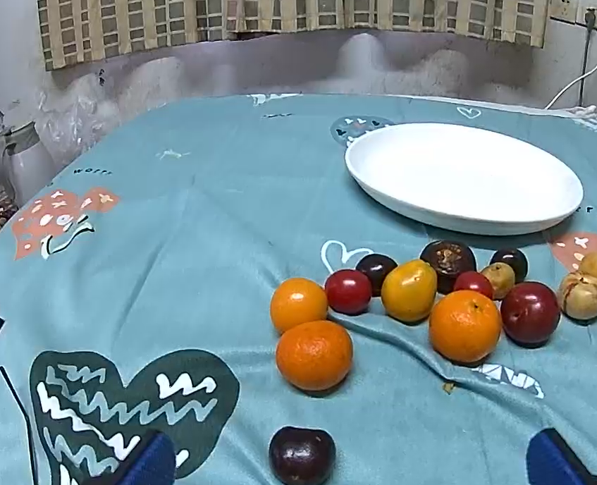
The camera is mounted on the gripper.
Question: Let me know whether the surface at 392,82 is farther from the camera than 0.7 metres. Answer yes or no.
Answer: Yes

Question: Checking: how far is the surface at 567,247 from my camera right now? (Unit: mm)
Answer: 347

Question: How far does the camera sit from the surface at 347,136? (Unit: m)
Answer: 0.575

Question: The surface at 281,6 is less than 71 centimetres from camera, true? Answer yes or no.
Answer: No

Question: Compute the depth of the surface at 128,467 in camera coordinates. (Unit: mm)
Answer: 83

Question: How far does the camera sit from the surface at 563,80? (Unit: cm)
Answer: 107.9

